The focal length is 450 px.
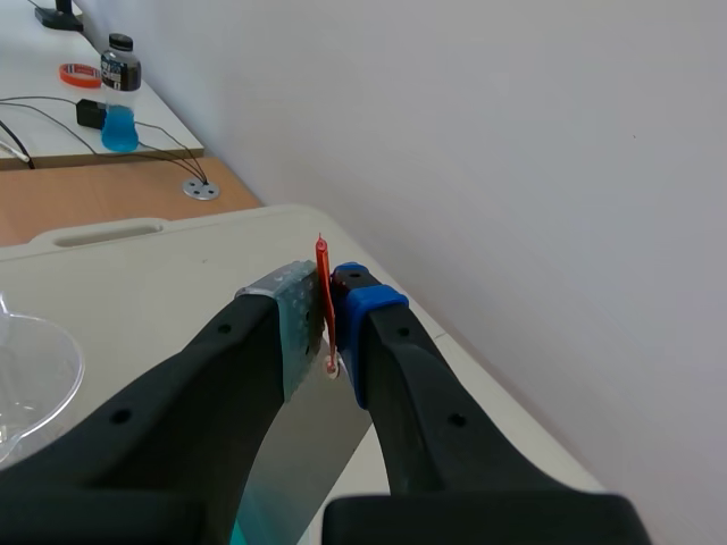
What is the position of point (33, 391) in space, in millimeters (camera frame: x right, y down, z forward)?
(-201, 73, 262)

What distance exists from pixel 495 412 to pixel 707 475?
10.00 inches

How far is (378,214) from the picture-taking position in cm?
73.2

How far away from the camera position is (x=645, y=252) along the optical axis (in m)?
0.476

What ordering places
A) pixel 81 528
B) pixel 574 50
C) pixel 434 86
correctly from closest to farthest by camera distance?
pixel 81 528 < pixel 574 50 < pixel 434 86

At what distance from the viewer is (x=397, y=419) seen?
0.079 metres

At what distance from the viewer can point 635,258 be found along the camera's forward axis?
0.484 metres

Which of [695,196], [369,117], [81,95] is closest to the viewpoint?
[695,196]

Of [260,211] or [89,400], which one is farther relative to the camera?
[260,211]

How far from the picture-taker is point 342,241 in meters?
0.595

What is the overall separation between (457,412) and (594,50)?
1.708ft

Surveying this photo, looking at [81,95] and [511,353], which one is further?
[81,95]

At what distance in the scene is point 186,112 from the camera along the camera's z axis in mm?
1089

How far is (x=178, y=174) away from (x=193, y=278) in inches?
22.92

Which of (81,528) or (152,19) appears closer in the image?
(81,528)

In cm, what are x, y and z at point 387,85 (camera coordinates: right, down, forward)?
(2.6, -27.3, 65.7)

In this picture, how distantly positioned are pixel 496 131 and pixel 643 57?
0.559ft

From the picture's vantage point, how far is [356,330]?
104 millimetres

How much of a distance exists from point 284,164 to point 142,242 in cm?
45.3

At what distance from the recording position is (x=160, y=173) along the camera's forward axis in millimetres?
927

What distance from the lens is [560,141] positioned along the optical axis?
50.9 centimetres

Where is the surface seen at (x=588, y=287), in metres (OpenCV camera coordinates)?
(0.260, 0.022, 0.526)

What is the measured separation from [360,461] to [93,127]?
94.1 centimetres
